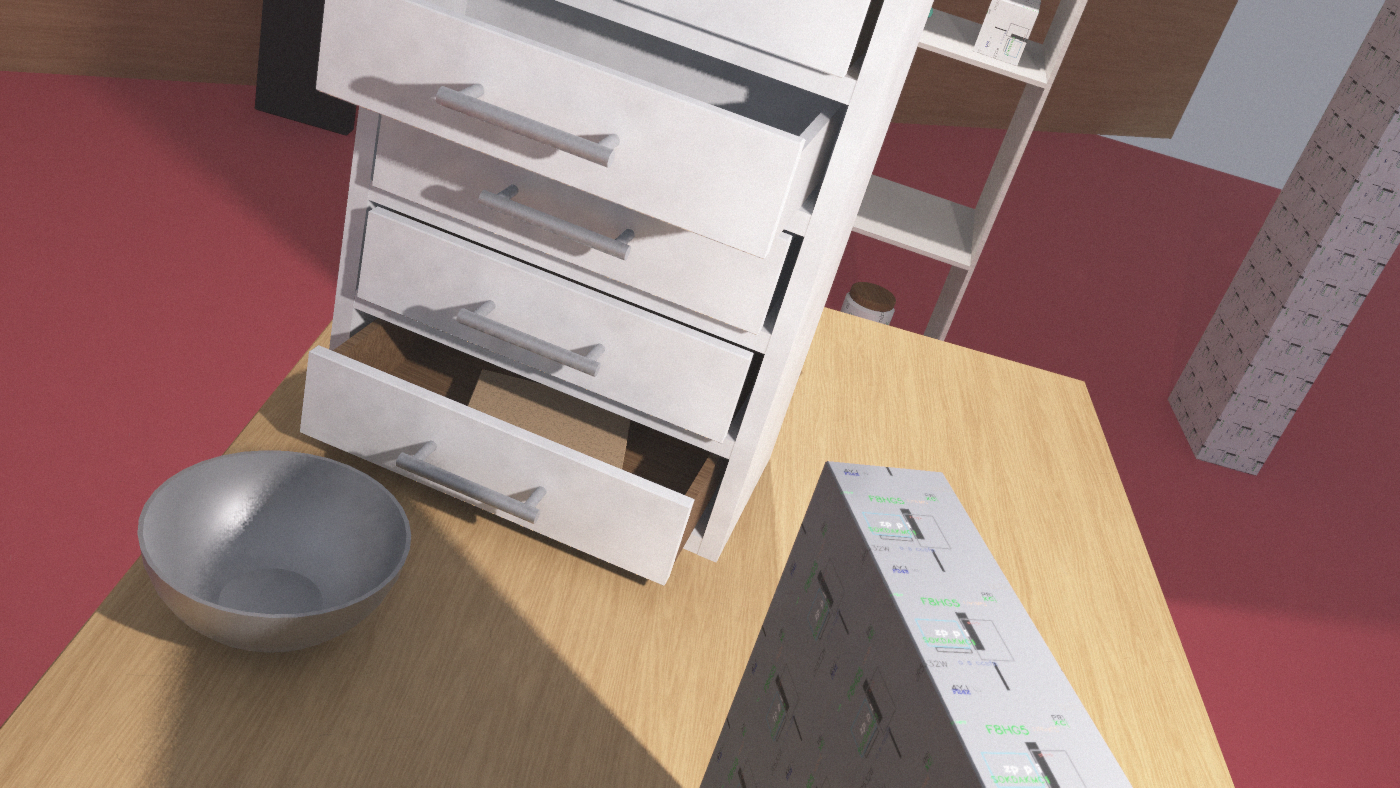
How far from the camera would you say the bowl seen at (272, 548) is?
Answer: Estimated at 830 mm.
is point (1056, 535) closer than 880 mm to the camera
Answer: nope
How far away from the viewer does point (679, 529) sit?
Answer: I'd say 865 mm.
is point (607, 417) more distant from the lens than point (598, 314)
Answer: yep
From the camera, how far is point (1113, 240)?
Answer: I'd say 3967 mm.
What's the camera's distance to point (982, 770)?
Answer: 411 mm.
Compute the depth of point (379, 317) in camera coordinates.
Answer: It's about 955 mm away.
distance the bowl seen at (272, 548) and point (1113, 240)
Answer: Somewhere around 3596 mm.
